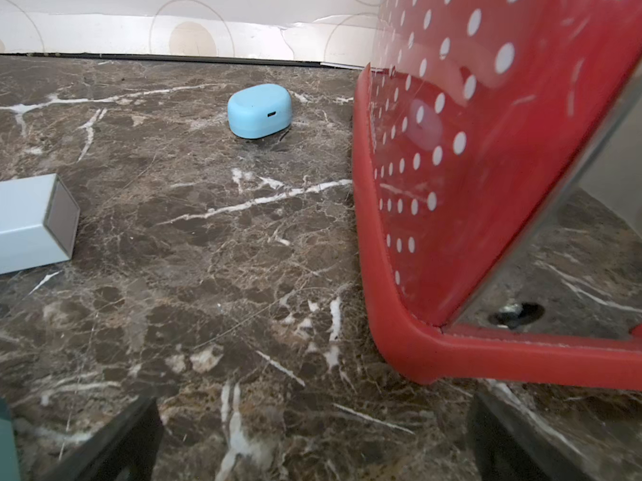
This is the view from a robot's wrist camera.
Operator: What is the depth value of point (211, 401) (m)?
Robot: It's 0.16 m away.
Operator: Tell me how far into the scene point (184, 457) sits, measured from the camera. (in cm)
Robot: Maybe 14 cm.
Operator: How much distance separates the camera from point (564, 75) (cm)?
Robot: Somewhere near 7 cm.
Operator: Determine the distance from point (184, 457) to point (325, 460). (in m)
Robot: About 0.06 m apart.
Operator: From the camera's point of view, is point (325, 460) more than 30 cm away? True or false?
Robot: false
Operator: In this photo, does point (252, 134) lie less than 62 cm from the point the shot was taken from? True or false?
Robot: true
